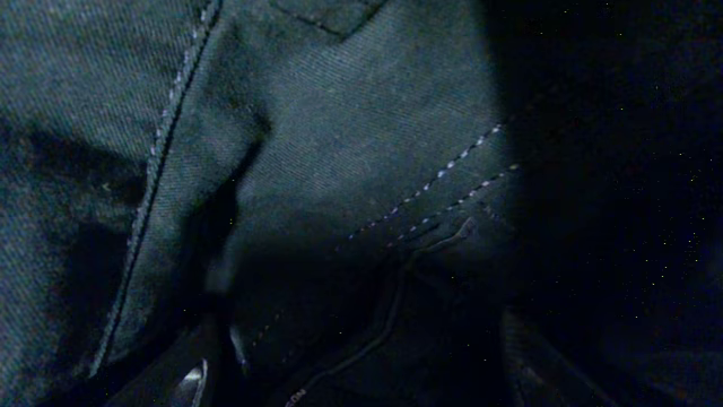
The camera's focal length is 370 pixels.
How would the gripper need to translate, in its own coordinates, for its tips to touch the dark garment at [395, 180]?
0.010 m right, 0.036 m up, 0.018 m forward.
